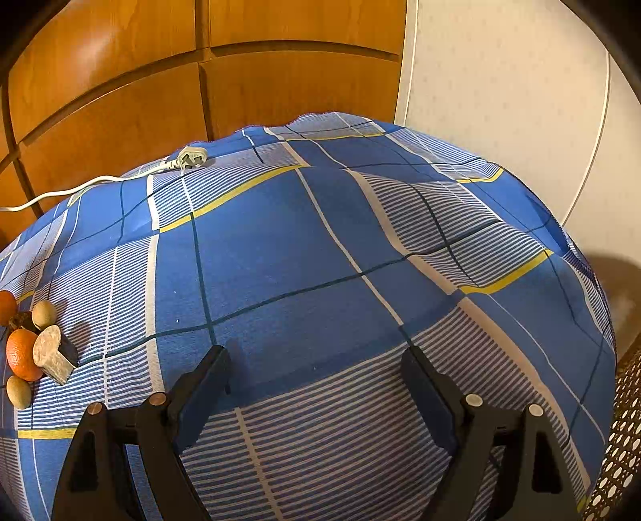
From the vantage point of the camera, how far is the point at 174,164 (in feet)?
0.78

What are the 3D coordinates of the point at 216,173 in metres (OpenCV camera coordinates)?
(-0.088, -0.095, 0.193)

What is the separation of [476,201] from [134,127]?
49.7 cm

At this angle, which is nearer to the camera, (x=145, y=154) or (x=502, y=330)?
(x=502, y=330)

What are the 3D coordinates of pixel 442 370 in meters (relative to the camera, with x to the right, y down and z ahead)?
(0.065, 0.047, 0.109)

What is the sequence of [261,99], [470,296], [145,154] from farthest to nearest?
[261,99] → [145,154] → [470,296]

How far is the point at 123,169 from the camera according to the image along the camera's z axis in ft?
0.94

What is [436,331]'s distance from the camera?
0.12m

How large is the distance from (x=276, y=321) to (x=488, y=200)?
290 mm

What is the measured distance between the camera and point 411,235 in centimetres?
17.5

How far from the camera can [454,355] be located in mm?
111

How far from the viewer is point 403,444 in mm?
86

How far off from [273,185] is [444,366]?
0.564 feet

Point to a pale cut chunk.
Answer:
(52, 355)

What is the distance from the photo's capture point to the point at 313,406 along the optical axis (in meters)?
0.10

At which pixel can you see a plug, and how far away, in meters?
(192,158), 0.240 meters

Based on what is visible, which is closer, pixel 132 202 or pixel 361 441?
pixel 361 441

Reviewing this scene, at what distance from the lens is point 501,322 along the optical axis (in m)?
0.11

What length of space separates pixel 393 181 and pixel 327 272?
3.81 inches
